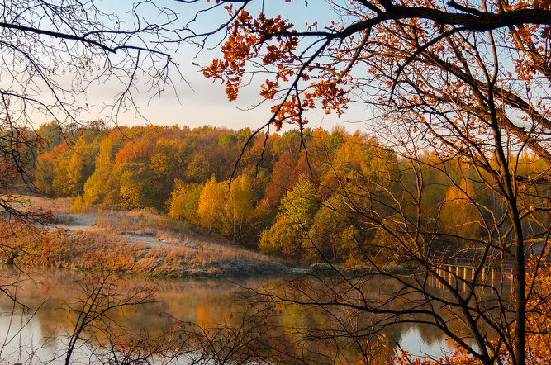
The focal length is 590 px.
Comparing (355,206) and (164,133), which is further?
(164,133)

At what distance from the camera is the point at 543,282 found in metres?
6.95

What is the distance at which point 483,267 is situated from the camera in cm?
510

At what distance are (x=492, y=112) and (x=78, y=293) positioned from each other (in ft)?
49.0

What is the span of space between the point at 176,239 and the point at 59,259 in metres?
8.98

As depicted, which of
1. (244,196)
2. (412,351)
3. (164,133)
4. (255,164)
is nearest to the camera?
(255,164)

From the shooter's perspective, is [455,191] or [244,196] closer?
[455,191]

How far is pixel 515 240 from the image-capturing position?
409cm

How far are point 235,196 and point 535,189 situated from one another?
95.5 ft

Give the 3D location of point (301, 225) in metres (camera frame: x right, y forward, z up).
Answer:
(0.20, 4.70, -0.34)

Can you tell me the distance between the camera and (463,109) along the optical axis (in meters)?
4.94

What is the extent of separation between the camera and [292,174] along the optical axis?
3547 centimetres

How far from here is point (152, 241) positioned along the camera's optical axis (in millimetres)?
28516

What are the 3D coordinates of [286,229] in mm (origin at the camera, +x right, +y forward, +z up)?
(500, 30335, -2399)

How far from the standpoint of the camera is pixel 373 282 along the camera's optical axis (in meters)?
22.4

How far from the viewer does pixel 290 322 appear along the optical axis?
1500cm

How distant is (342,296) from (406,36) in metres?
2.07

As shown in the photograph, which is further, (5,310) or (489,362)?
(5,310)

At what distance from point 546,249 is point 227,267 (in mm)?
21606

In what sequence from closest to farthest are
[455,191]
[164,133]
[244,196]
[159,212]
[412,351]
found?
1. [455,191]
2. [412,351]
3. [244,196]
4. [159,212]
5. [164,133]

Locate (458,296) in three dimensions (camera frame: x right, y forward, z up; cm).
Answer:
(122, 409, -77)

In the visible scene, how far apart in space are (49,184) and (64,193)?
130 centimetres

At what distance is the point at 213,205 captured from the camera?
3541 centimetres
